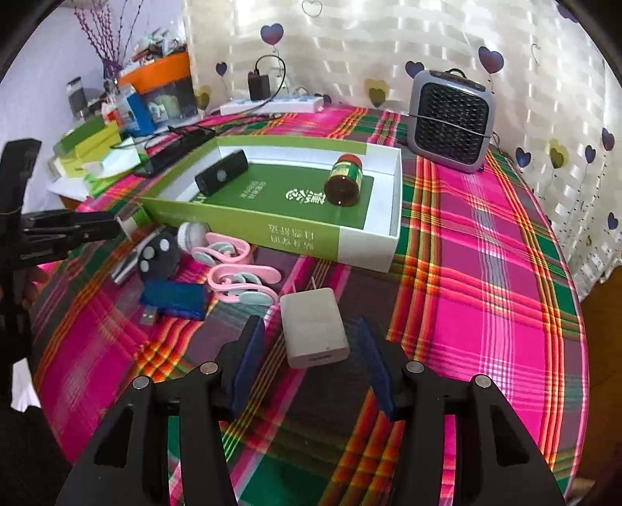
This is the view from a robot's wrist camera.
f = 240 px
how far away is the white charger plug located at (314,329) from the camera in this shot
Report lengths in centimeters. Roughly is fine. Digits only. 12
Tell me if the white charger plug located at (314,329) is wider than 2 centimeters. Yep.
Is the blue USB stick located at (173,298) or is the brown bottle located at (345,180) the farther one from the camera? brown bottle
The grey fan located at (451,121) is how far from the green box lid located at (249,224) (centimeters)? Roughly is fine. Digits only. 27
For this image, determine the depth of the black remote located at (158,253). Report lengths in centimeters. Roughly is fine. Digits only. 16
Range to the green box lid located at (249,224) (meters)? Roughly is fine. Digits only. 0.17
